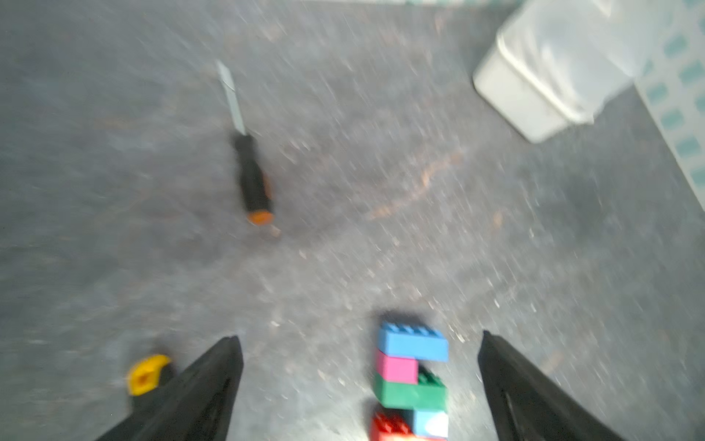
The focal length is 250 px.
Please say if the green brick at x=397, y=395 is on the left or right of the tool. right
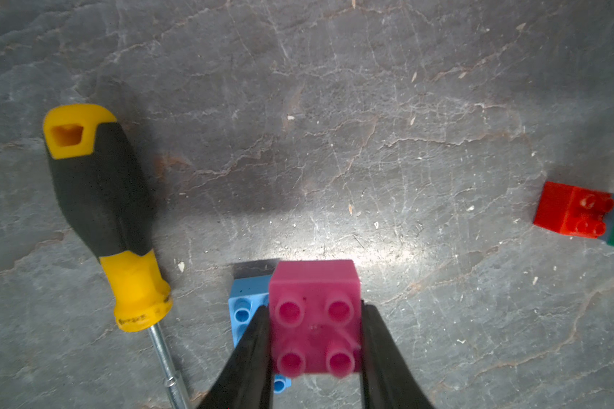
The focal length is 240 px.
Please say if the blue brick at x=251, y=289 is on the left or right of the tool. left
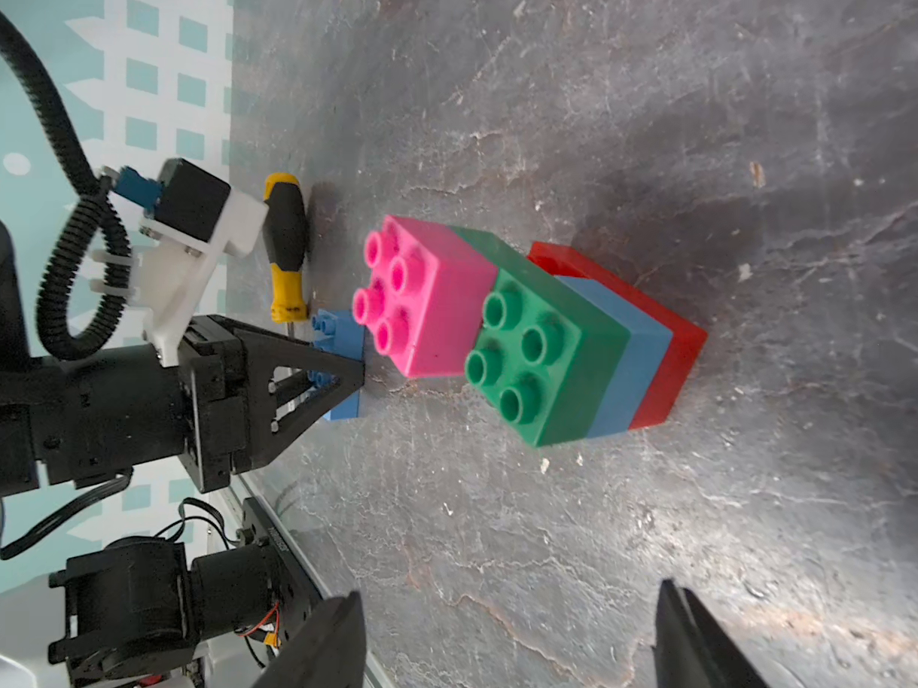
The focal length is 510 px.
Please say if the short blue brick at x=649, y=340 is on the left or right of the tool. right
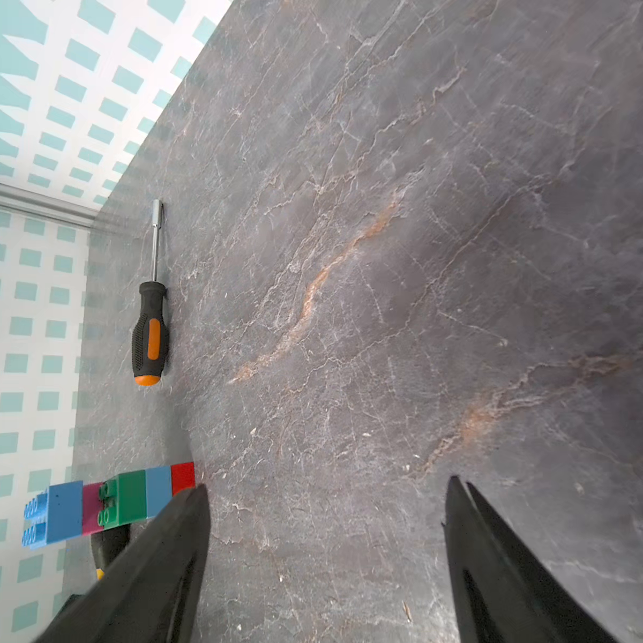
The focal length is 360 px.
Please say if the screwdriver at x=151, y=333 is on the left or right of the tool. left
